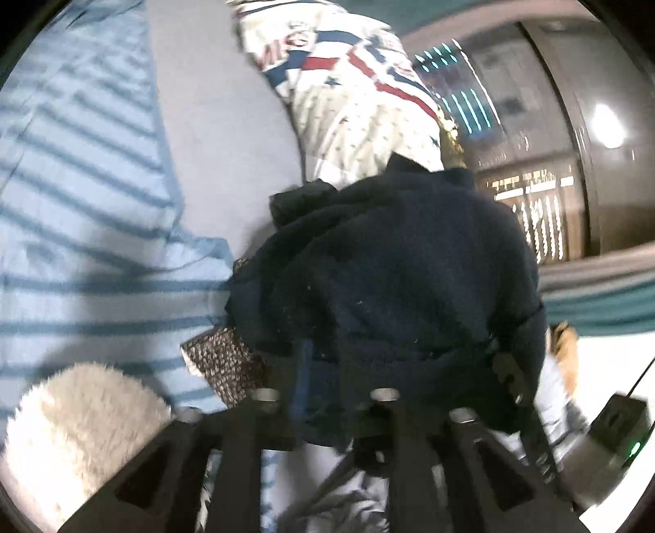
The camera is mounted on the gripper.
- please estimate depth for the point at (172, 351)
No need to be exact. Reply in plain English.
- From the lens, the point at (172, 351) is about 9 in away.
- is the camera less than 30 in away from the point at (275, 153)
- yes
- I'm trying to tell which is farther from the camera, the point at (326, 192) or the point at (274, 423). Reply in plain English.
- Of the pair the point at (326, 192) and the point at (274, 423), the one farther out is the point at (326, 192).
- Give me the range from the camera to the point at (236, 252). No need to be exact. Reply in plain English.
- The z-distance from the camera to the point at (236, 252) is 12 in.
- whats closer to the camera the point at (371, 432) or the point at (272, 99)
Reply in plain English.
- Between the point at (371, 432) and the point at (272, 99), the lens is nearest to the point at (371, 432).
